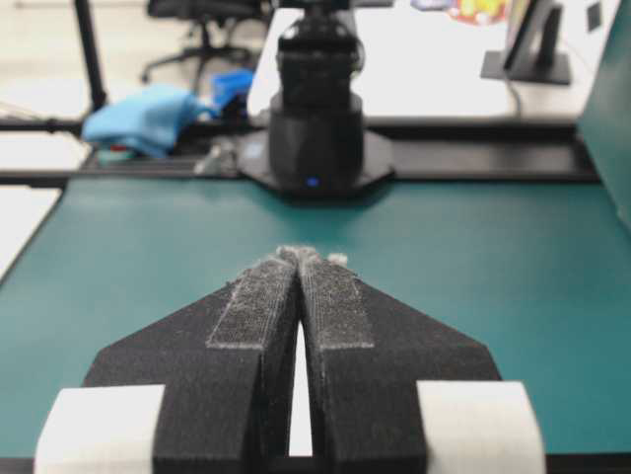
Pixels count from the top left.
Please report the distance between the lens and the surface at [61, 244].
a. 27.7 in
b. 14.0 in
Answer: a. 27.7 in
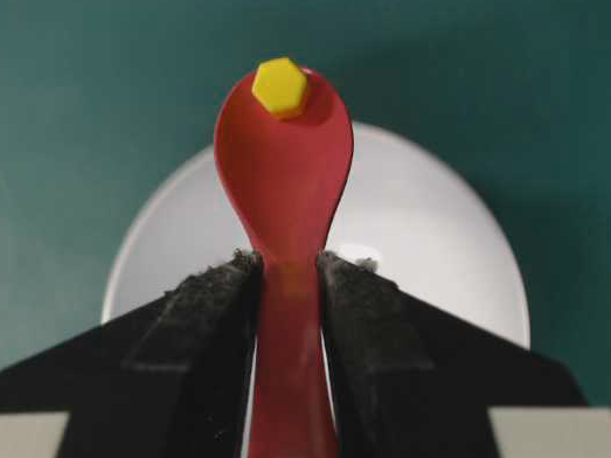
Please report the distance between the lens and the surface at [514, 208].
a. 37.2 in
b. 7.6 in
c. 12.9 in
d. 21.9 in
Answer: c. 12.9 in
